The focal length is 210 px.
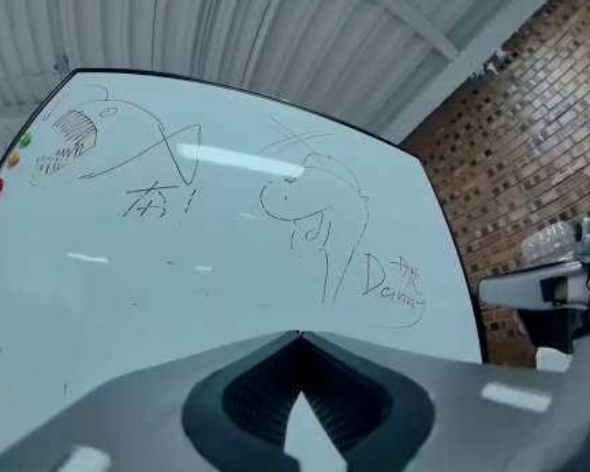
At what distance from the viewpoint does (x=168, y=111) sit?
349mm

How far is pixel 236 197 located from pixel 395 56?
187.3cm

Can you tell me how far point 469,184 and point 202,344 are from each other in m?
1.554

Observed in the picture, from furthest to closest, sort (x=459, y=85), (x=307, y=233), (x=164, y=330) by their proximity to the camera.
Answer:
(x=459, y=85), (x=307, y=233), (x=164, y=330)

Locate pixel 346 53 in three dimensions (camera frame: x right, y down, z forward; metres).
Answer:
(0.396, -1.403, 1.242)

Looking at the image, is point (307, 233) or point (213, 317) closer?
point (213, 317)

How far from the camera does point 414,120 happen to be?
143.2 centimetres

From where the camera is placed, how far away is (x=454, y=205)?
1165 mm

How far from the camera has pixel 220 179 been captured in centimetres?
33.9

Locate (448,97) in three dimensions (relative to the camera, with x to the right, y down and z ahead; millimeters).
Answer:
(1141, -1020, 1133)

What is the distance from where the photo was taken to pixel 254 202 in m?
0.348

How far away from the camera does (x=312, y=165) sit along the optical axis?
44.7cm

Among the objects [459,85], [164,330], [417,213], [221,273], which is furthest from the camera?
[459,85]

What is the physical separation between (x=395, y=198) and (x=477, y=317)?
48.1 centimetres

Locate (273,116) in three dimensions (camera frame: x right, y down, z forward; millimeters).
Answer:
(-53, -298, 467)

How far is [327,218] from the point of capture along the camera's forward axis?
0.401 metres

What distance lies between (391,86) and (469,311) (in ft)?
6.180

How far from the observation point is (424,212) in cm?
58.3

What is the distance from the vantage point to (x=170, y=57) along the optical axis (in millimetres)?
1107

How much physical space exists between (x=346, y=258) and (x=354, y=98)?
1848mm

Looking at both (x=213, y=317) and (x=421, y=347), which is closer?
(x=213, y=317)

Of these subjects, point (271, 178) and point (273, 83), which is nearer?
point (271, 178)

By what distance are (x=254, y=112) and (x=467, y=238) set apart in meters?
1.381
